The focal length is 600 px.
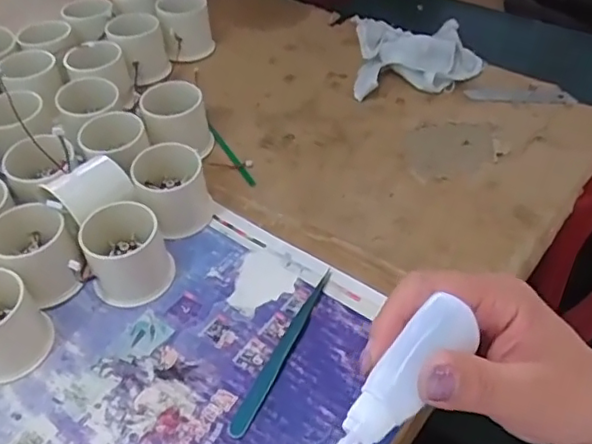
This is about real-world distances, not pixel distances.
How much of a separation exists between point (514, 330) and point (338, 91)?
367 millimetres

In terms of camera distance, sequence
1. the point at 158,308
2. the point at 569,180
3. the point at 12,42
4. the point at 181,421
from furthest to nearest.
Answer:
the point at 12,42
the point at 569,180
the point at 158,308
the point at 181,421

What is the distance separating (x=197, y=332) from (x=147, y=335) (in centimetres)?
3.3

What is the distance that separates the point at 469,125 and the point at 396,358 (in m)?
0.346

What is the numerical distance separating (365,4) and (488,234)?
0.385 meters

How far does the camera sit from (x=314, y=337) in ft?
1.267

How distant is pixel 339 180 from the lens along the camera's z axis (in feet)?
1.586

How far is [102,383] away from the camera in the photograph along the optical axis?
1.211 feet

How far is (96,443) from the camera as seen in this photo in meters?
0.343

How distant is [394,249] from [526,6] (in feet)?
3.237

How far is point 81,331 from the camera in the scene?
1.304 feet

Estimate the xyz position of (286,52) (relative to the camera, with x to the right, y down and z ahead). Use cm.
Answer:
(-1.0, -17.5, 61.4)

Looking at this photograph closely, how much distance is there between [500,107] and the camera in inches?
21.44

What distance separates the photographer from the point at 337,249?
0.436 m

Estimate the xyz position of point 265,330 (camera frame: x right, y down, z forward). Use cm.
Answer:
(-2.0, 7.1, 39.0)

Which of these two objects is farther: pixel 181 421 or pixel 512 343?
pixel 181 421

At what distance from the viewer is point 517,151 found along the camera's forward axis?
0.500 metres

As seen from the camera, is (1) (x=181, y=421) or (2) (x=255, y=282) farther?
(2) (x=255, y=282)

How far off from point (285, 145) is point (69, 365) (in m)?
0.252

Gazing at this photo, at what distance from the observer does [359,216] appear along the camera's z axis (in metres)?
0.464

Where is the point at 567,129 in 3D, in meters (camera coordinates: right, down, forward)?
(0.238, -0.081, 0.523)

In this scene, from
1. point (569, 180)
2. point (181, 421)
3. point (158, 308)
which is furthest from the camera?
point (569, 180)

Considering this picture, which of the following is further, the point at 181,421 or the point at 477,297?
the point at 181,421
